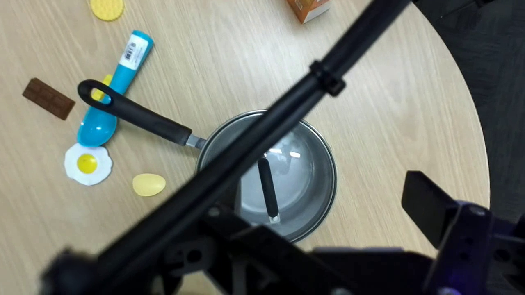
Query: Could you tell me whether the brown chocolate bar would fit into a gap 0.01 m wide?
Options: Yes | No
Result: No
Query: which one is more distant the blue scoop or the black handle
Options: the black handle | the blue scoop
Result: the blue scoop
Query: Whats the length of the brown chocolate bar
Options: 0.04 m | 0.07 m | 0.11 m | 0.02 m
Result: 0.07 m
